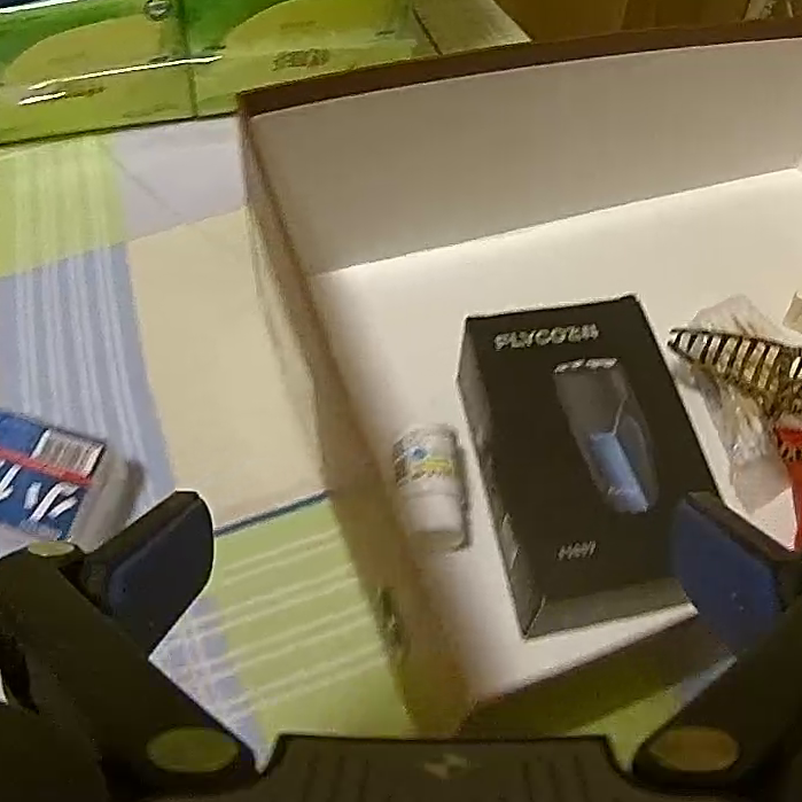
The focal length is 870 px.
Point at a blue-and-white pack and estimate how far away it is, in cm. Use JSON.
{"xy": [20, 475], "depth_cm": 29.5}
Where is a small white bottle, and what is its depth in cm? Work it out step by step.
Pixel: (434, 487)
Edges: (424, 427), (439, 550)
Size in the image = √((439 - 424)² + (550 - 427)²) = 124 px
Real size ≈ 4.7 cm
Distance = focal length × real size / size in the image = 870 × 4.7 / 124 = 33.0 cm
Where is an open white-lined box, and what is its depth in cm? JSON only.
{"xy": [577, 142], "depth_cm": 40.6}
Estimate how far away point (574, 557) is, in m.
0.28
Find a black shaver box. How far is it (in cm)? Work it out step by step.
Pixel: (577, 464)
Edges: (485, 483), (694, 432)
Size in the image = √((694 - 485)² + (483 - 432)²) = 215 px
Real size ≈ 8.3 cm
Distance = focal length × real size / size in the image = 870 × 8.3 / 215 = 33.6 cm
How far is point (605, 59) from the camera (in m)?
0.37
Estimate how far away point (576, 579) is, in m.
0.28
